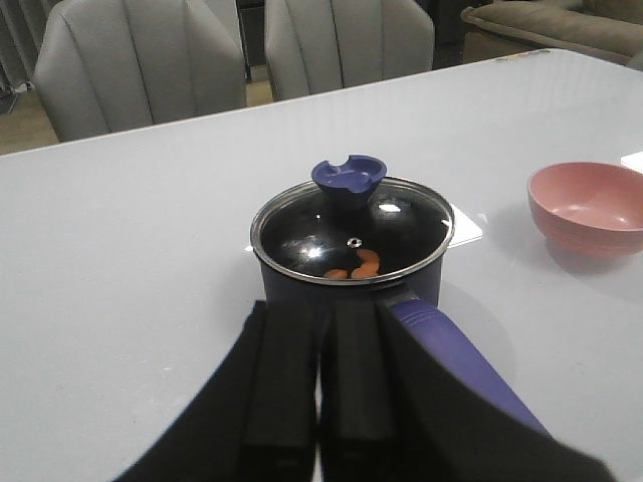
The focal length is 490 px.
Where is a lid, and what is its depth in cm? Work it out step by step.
Location: (345, 228)
Edge pixels: (254, 220), (452, 220)
Size in the image = 452 - 254 = 198 px
Actual size ≈ 16.8 cm
Distance = focal length · actual size / size in the image = 490 · 16.8 / 198 = 41.6 cm
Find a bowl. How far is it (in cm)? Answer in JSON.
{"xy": [586, 205], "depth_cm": 54.1}
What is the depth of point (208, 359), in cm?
42.2
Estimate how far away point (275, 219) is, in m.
0.435
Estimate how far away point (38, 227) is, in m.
0.616
